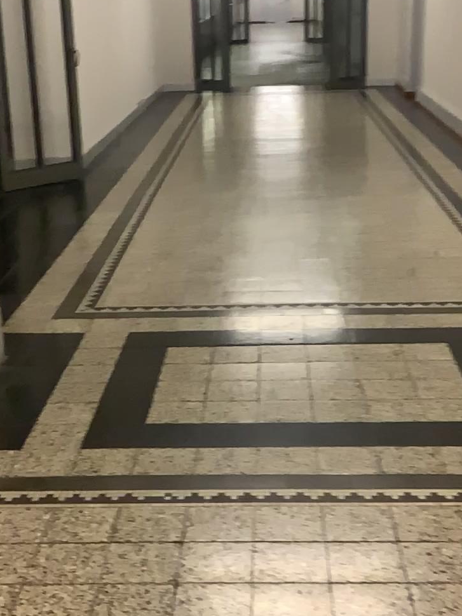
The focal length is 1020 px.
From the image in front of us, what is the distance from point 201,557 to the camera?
2.80 m

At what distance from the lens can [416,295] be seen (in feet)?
16.1

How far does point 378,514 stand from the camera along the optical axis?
299cm

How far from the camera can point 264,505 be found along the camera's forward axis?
10.1 feet

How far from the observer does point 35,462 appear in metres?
3.37

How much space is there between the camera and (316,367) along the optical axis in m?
4.11

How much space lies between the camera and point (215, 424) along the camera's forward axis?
3.63 meters

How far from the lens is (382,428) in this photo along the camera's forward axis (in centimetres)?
355
